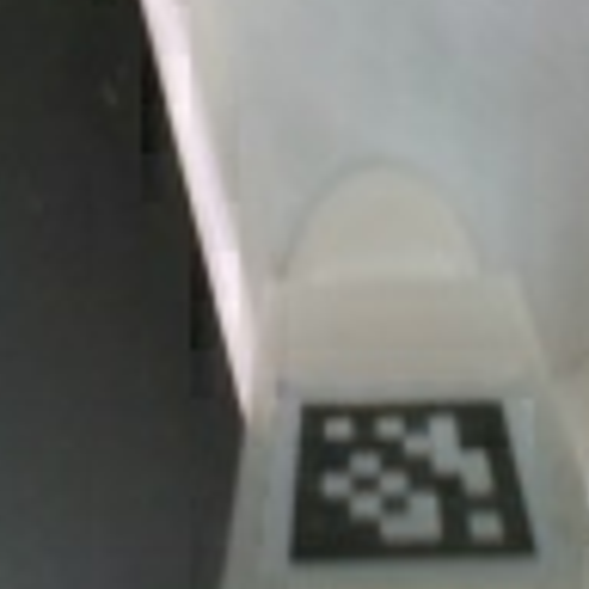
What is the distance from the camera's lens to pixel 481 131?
149 mm

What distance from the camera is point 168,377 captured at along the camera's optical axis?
0.158 m

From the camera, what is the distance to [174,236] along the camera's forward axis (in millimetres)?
154

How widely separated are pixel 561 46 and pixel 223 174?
0.180 ft

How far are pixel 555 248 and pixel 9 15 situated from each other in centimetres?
8.7

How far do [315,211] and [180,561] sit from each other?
40 millimetres

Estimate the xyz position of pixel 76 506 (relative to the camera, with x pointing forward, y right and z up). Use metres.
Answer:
(0.162, -0.036, -0.020)

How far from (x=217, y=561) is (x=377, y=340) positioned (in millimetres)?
73

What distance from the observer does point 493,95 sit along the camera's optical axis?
148mm

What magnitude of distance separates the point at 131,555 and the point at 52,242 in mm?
32

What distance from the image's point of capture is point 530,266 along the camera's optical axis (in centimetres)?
15.2

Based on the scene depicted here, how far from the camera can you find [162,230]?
15.4cm

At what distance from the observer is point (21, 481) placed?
0.162m

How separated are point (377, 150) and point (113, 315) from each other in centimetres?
4.5

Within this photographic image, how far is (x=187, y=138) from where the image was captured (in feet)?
0.414

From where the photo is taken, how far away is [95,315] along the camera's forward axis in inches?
6.18

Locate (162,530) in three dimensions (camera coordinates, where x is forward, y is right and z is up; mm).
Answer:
(162, -22, -22)

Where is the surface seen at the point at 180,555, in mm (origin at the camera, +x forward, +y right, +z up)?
(163, -19, -24)
